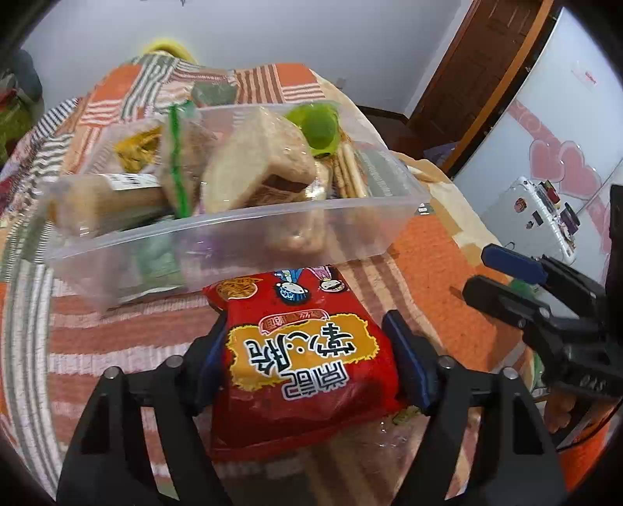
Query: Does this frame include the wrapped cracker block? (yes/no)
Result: yes
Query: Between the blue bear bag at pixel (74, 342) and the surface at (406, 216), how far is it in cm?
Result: not in view
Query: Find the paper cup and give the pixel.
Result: not in view
